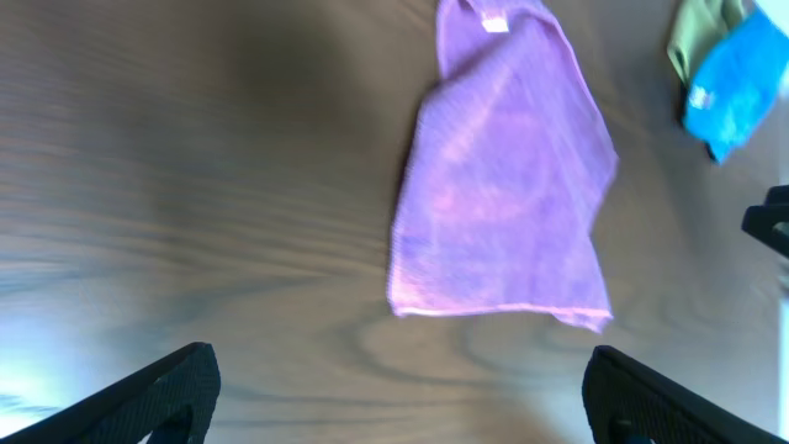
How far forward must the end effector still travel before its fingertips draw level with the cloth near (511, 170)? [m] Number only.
0.241
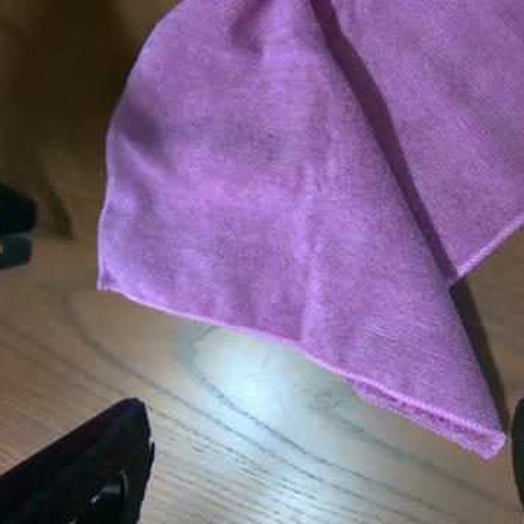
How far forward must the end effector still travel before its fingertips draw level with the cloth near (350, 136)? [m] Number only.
0.171
